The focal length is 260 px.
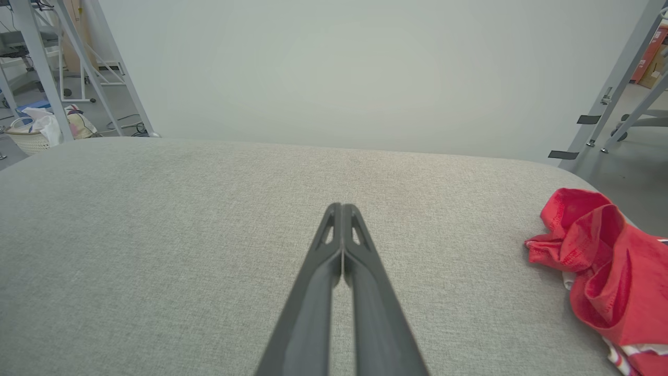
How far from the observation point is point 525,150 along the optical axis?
632mm

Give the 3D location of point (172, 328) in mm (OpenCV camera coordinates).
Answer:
(-137, 122, 215)

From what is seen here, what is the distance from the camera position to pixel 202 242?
28.4cm

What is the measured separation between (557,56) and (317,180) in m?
0.56

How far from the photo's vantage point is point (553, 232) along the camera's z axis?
0.817 ft

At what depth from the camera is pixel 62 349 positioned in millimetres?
203

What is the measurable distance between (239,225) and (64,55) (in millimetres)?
2990

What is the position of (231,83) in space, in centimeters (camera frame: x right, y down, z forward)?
(-26.7, -27.1, 67.2)

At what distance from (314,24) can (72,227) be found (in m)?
0.55

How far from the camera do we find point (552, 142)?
1.999 feet

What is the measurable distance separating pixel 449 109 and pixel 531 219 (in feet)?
1.20

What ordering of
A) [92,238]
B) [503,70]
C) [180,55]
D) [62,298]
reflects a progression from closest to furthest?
[62,298], [92,238], [503,70], [180,55]

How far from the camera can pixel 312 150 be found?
47.8 centimetres

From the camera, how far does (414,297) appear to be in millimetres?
234

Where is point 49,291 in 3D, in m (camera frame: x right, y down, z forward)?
(-0.283, 0.106, 0.240)

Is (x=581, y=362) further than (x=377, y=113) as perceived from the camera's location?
No

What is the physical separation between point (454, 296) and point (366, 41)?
525 millimetres

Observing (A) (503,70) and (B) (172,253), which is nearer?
(B) (172,253)

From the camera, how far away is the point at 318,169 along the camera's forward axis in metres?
0.41

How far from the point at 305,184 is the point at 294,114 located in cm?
37.7

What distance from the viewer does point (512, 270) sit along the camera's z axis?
25.6 cm

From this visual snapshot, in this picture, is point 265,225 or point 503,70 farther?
point 503,70

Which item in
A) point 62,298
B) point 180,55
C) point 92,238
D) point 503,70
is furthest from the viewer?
point 180,55
